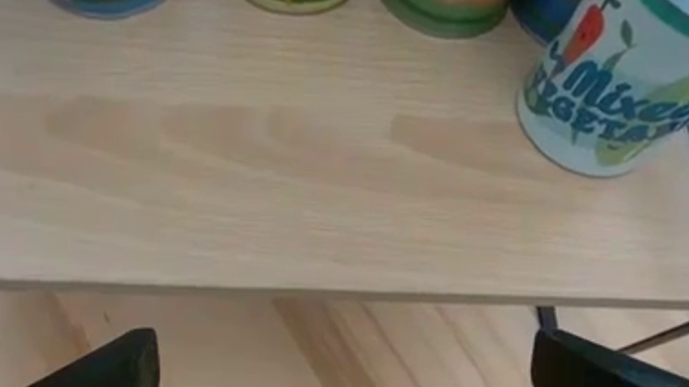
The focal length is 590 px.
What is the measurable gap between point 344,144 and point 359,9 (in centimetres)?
7.7

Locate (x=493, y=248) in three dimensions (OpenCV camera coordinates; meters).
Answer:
(0.059, 0.022, 0.240)

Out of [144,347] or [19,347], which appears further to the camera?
[19,347]

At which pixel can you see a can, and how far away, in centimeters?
(659, 42), 20.1 centimeters

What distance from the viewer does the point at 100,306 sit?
0.340m

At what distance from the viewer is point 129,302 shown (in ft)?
1.130

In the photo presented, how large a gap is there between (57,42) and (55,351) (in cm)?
17.7

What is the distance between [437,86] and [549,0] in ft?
0.209

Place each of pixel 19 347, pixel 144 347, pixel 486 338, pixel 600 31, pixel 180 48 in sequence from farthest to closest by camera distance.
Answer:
pixel 486 338 > pixel 19 347 > pixel 180 48 > pixel 600 31 > pixel 144 347

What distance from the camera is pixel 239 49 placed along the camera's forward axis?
0.873ft

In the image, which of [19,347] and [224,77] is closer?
[224,77]

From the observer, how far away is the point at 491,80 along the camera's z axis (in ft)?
0.925

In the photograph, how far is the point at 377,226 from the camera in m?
0.235

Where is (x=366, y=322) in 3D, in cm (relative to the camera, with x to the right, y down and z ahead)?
(1.3, 8.1, 36.5)

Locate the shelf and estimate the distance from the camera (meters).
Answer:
(233, 175), 0.235 meters

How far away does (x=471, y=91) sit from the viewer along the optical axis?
277mm

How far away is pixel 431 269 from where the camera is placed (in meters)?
0.230

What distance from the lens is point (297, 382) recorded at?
1.112 feet

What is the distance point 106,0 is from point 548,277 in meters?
0.219
